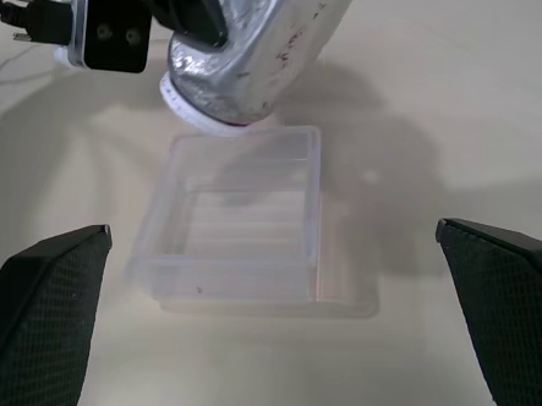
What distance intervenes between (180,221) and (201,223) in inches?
0.61

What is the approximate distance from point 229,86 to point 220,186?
0.169 meters

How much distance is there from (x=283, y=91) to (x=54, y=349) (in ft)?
0.508

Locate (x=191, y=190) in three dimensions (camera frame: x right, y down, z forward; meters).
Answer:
(-0.058, -0.010, 0.352)

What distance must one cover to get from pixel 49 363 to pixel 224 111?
14.3 cm

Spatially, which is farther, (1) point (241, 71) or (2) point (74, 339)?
(1) point (241, 71)

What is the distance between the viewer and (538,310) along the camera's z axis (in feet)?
0.239

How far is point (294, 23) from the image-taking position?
176mm

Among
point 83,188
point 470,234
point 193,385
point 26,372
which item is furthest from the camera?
point 83,188

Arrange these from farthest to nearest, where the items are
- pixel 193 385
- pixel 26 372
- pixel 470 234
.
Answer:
pixel 193 385 > pixel 470 234 > pixel 26 372

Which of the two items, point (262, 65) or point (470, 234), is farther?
point (262, 65)

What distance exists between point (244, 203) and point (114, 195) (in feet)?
0.338

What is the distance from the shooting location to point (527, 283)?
2.98 inches

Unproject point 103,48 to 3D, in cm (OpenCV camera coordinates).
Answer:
(-8.9, -8.2, 25.0)

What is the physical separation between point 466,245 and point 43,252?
0.077m

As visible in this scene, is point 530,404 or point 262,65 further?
point 262,65

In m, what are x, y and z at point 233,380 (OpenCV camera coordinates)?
(-0.020, 0.094, 0.257)

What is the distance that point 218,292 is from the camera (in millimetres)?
294

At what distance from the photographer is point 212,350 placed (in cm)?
27.0

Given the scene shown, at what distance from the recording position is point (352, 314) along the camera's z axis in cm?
27.5

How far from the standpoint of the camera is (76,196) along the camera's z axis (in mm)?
368

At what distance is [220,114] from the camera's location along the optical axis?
199mm

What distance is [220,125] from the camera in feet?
0.676
